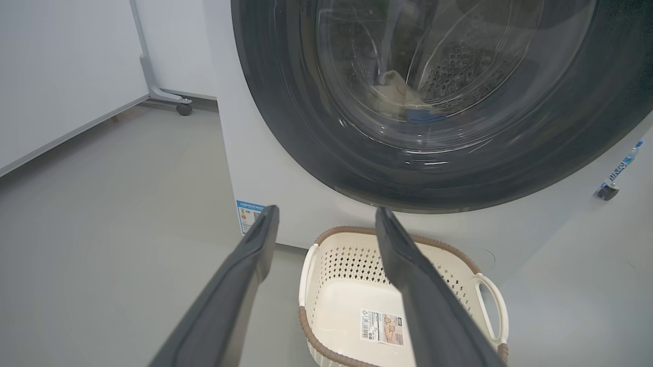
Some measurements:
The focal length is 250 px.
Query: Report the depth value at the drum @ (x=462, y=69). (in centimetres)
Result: 36 centimetres
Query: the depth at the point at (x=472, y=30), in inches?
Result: 13 inches
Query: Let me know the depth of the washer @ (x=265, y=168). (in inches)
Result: 17 inches
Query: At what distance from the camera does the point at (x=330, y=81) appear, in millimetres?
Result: 346 millimetres
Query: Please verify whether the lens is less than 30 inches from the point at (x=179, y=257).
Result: yes
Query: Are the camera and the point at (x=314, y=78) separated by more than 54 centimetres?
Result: no
